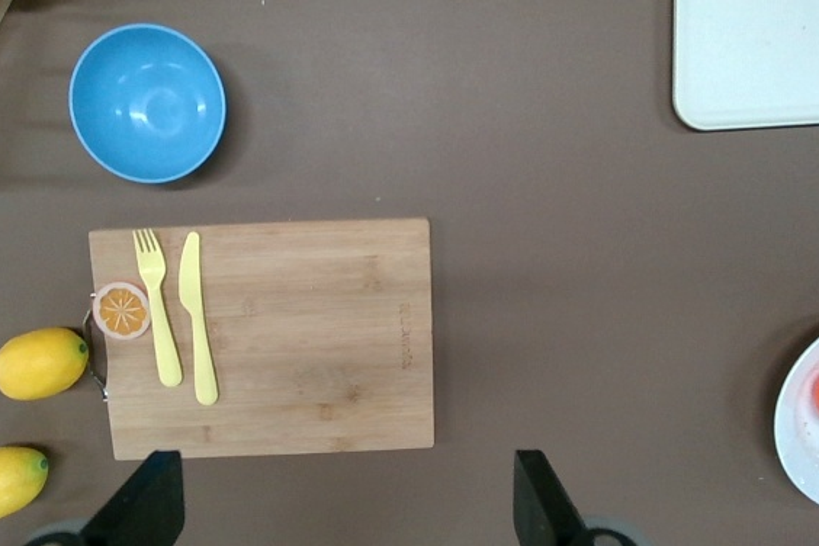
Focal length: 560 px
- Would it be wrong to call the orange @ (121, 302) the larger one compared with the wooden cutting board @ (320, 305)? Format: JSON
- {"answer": "yes"}
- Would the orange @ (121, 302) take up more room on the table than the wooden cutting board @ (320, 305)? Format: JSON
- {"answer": "no"}
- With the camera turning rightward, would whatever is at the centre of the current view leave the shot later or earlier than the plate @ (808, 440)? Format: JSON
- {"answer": "earlier"}
